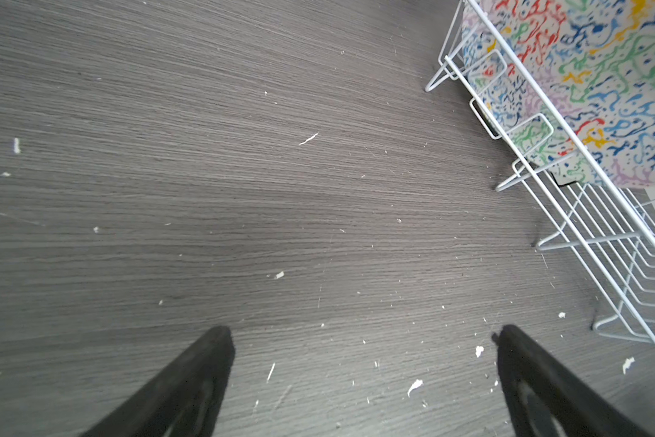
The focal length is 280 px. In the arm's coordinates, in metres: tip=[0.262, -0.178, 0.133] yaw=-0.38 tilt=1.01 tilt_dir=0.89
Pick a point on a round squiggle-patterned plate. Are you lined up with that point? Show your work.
Round squiggle-patterned plate: pixel (622, 23)
Where the gripper would land if lowered vertically: (282, 343)
Error right in the picture ≈ 0.221 m
Error up in the picture ≈ 0.220 m
Picture right, in the arm's axes = (cos(yaw), sin(yaw)) = (cos(-0.38), sin(-0.38)) = (0.929, -0.371)
Picture up, in the arm's axes = (-sin(yaw), cos(yaw)) = (0.371, 0.929)
Move = error right * picture right + error up * picture up = 0.221 * (0.929, -0.371) + 0.220 * (0.371, 0.929) = (0.287, 0.122) m
New position = tip + move = (0.262, -0.178) + (0.287, 0.122) = (0.549, -0.056) m
Distance to move = sqrt(0.287^2 + 0.122^2) = 0.312 m
Lined up (within 0.02 m)? 0.312 >= 0.02, so no
